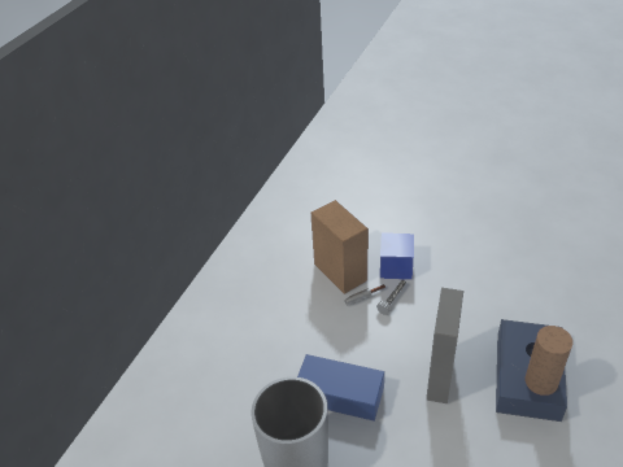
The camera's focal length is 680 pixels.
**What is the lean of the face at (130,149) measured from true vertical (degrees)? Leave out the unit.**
0

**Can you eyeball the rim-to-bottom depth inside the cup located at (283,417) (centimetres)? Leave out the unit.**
7.8

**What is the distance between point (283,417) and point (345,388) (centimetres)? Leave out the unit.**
5.9

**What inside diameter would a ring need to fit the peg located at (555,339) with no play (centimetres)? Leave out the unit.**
2.8

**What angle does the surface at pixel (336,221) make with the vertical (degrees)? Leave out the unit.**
90

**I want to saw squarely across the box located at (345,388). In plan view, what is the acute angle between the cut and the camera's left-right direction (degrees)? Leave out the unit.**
69

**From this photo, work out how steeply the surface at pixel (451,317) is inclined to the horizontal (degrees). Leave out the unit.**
0

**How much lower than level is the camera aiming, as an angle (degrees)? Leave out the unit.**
44

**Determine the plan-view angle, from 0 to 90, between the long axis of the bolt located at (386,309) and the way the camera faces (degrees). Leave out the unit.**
37

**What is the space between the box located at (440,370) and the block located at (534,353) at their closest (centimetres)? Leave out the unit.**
4.0

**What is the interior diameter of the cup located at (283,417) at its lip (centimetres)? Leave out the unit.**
5.2

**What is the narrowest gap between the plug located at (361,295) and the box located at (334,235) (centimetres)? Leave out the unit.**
0.9

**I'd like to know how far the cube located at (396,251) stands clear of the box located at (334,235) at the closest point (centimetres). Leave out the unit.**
1.3

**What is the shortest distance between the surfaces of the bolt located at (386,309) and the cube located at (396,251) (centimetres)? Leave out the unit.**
0.8

